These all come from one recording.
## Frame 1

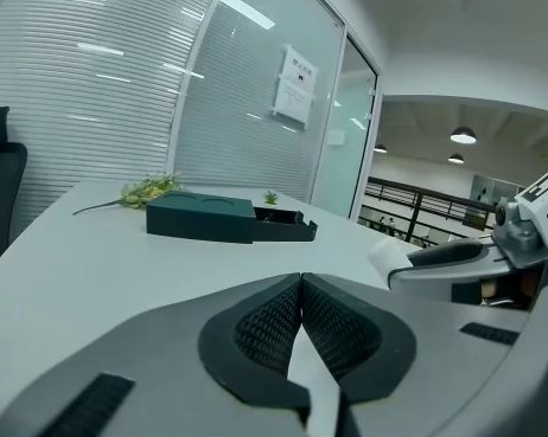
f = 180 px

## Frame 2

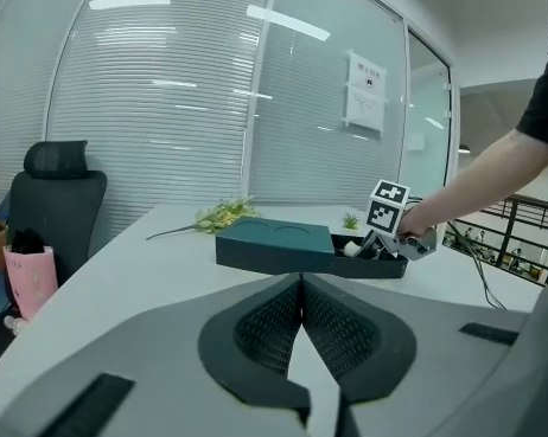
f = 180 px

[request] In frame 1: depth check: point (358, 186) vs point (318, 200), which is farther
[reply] point (358, 186)
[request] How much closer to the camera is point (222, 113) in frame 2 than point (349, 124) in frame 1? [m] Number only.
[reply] 0.939
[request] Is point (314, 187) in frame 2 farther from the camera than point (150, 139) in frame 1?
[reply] yes
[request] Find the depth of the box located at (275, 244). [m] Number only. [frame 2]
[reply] 0.358
